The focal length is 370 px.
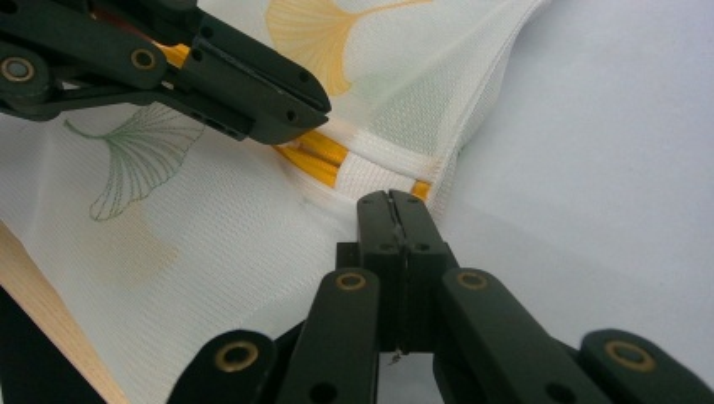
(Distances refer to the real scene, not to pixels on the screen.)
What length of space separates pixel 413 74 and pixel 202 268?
0.10 metres

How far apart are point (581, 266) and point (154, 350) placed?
0.457ft

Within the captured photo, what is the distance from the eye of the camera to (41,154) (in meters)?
0.16

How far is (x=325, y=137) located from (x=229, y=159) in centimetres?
3.9

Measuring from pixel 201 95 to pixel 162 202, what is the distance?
64 millimetres

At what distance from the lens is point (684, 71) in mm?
114

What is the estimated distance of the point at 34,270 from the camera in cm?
16.5

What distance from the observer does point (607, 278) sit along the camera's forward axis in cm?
10.1

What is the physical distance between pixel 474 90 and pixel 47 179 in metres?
0.18

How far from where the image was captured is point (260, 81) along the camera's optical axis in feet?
0.31

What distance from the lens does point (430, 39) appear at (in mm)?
134

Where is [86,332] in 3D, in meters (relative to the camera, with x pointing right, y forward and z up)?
(-0.103, 0.139, -0.050)

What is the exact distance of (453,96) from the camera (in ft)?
0.39

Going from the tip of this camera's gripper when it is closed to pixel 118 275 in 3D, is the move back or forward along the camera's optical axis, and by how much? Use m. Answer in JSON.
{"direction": "forward", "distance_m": 0.024}

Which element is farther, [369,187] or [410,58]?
[410,58]

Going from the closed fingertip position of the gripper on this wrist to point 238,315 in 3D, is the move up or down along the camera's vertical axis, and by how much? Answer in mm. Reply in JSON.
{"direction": "down", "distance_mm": 30}

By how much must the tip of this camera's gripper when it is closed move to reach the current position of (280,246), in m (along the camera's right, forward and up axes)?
(-0.034, 0.011, -0.009)

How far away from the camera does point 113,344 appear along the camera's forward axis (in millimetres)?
132

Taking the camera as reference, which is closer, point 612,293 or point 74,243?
point 612,293

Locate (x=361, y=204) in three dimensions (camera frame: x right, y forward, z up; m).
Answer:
(0.001, 0.093, -0.001)

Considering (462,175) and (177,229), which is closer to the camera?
(462,175)

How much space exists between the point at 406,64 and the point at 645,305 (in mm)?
103

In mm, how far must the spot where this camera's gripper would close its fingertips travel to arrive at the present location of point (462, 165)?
30

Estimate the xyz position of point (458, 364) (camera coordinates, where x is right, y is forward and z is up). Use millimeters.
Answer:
(17, 61, -27)

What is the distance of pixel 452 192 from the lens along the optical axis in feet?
0.37
